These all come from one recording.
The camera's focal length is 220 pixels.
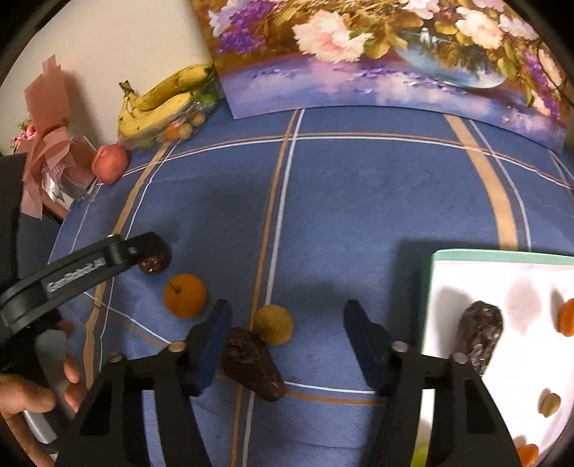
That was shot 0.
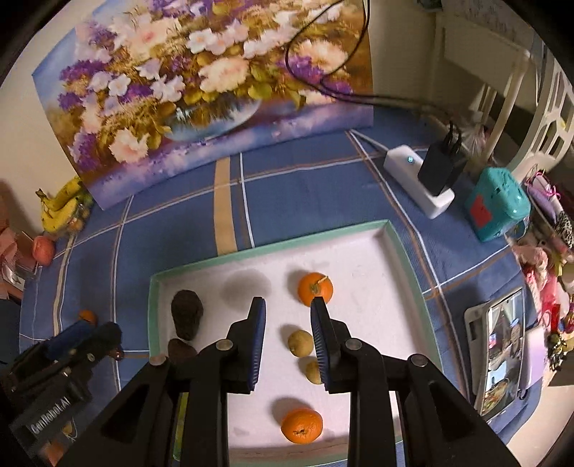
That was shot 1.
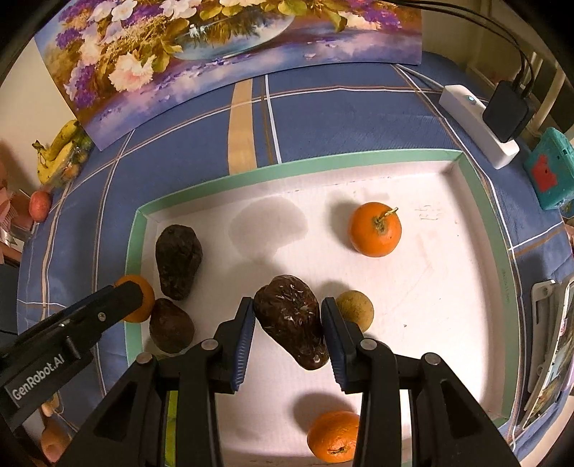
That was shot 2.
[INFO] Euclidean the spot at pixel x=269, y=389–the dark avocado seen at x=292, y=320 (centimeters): 7
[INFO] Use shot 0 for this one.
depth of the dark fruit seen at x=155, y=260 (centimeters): 17
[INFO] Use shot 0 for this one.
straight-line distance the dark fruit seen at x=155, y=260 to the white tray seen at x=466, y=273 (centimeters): 25
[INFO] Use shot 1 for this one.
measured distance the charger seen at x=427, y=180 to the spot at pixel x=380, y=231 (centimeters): 10
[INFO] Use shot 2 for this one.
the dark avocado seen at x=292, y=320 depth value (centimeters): 10
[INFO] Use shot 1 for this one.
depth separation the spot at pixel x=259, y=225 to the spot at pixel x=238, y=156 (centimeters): 8
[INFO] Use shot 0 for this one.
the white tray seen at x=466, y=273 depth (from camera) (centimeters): 12
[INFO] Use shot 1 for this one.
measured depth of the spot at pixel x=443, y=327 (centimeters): 19
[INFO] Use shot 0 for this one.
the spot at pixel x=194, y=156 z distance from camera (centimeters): 25
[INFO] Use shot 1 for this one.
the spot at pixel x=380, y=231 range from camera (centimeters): 24
